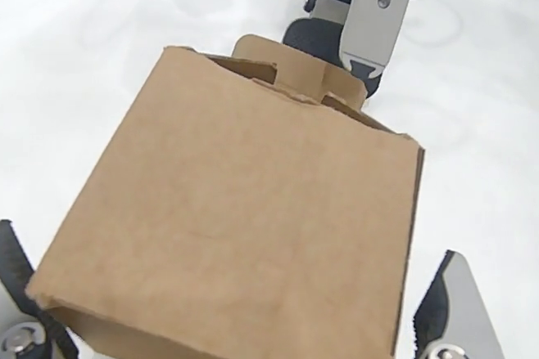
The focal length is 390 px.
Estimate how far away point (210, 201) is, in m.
0.10
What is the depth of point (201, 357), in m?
0.09
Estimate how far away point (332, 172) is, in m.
0.11
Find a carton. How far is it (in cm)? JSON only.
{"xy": [241, 241], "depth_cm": 9.3}
